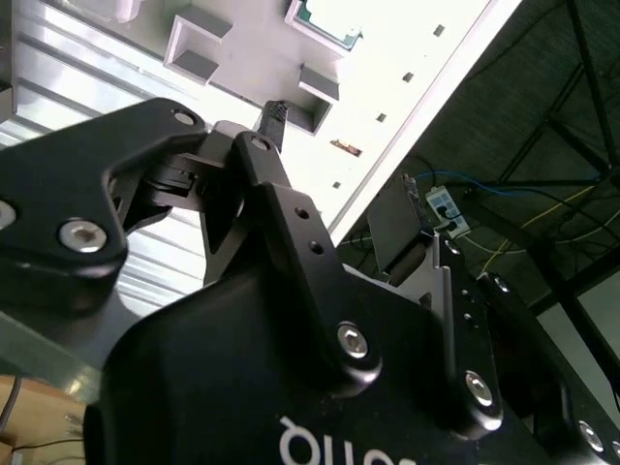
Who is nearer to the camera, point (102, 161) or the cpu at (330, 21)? Point (102, 161).
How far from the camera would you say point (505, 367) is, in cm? About 10.7 cm.
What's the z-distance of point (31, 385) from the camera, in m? About 0.897 m.
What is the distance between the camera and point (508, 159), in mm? About 1234 mm.
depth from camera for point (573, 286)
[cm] About 116.8 cm.
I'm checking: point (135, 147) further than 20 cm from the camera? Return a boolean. False
